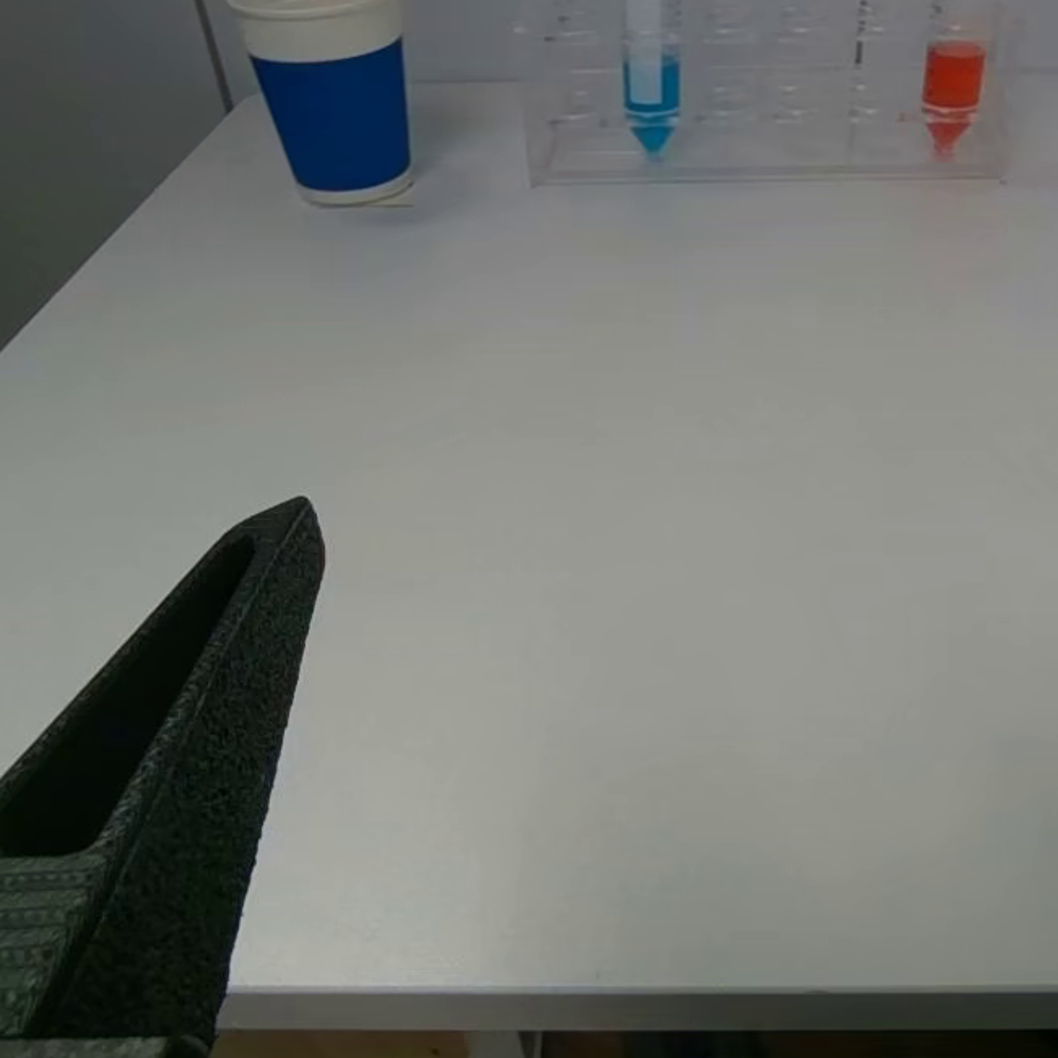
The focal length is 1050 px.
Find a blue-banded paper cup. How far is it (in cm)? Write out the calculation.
Position in the image: (359, 137)
Edges: (263, 95), (406, 86)
Size in pixels = √((406 - 263)² + (95 - 86)²) = 143 px
True size ≈ 6.6 cm
Distance from the camera = focal length × true size / size in pixels = 1050 × 6.6 / 143 = 48.5 cm
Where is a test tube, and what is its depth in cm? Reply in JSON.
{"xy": [655, 59], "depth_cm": 50.6}
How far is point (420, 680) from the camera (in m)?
0.279
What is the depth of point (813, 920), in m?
0.223
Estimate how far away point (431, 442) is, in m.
0.361
